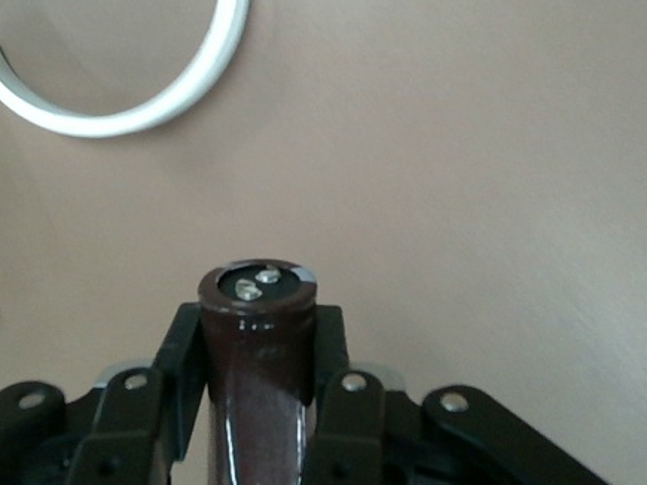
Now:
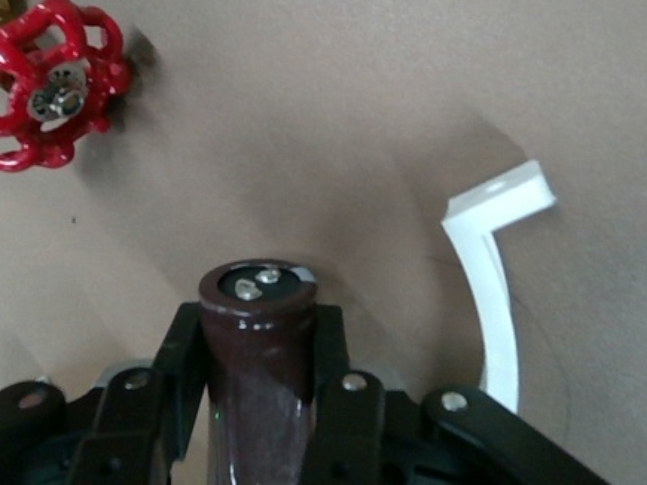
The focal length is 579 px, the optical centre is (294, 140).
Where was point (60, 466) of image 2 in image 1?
on the gripper
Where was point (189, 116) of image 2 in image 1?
out of view
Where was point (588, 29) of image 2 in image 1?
out of view
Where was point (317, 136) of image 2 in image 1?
out of view
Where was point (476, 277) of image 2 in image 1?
out of view
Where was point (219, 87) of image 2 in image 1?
out of view
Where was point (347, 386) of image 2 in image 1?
on the gripper
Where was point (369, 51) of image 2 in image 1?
out of view
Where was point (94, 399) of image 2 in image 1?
on the gripper
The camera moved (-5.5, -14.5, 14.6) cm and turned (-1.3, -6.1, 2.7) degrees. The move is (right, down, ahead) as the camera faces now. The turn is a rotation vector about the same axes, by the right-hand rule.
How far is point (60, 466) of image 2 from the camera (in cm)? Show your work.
Match in image 1: it moves with the camera, so can't triangulate
Estimated depth ≈ 10.6 cm
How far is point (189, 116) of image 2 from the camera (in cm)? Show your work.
Match in image 1: out of view, so can't triangulate
Estimated depth ≈ 17.7 cm
